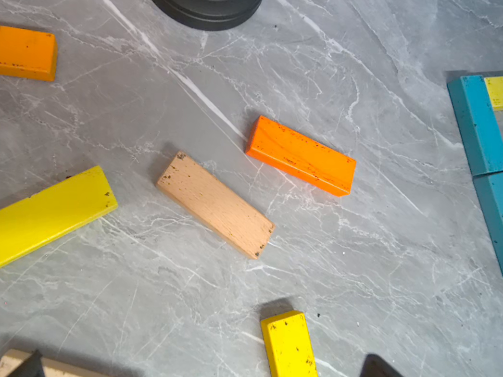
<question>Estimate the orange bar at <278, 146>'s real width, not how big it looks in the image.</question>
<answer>0.032 m</answer>
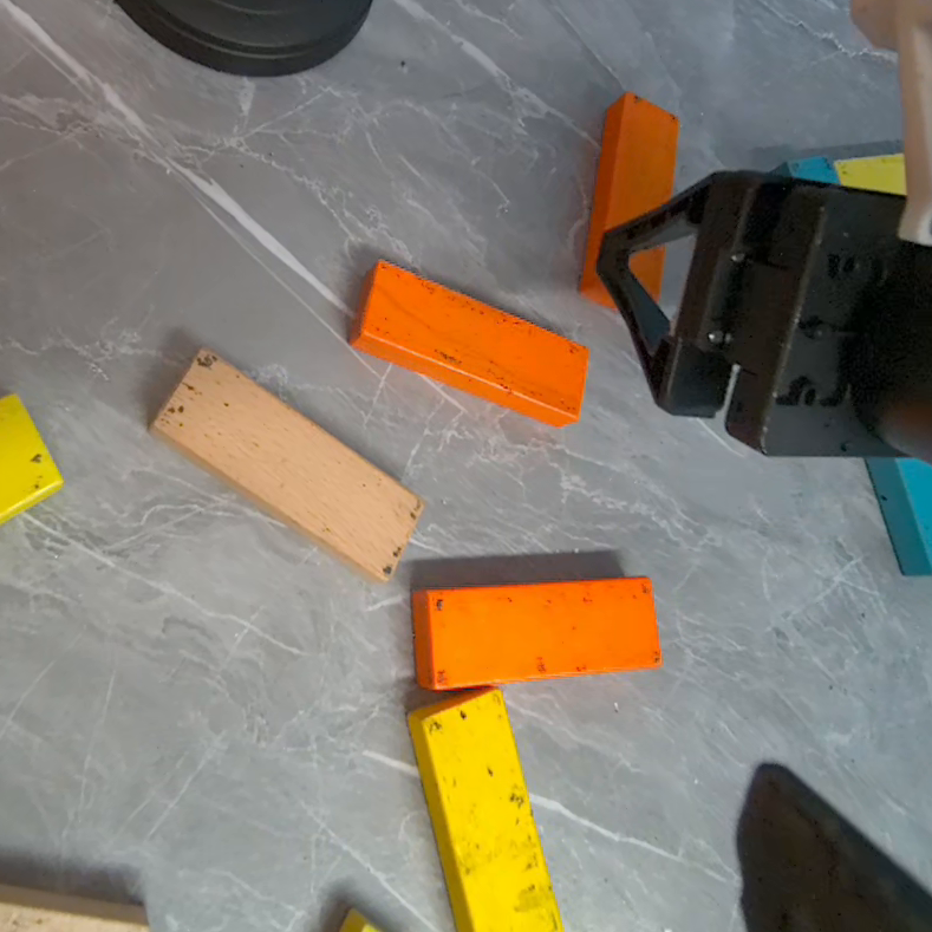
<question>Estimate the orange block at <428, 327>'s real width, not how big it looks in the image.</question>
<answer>0.031 m</answer>
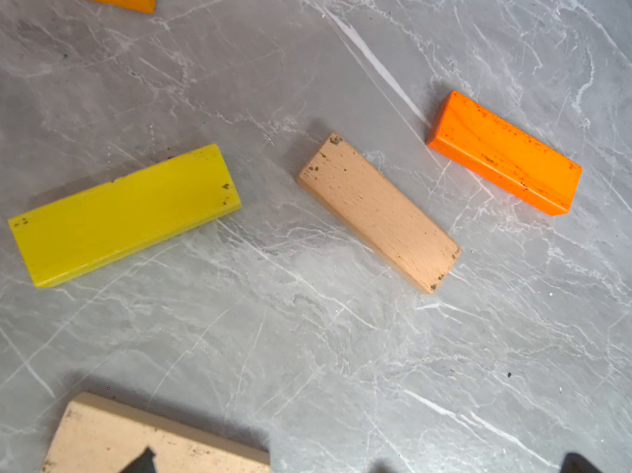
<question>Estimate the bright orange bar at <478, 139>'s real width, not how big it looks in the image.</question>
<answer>0.032 m</answer>
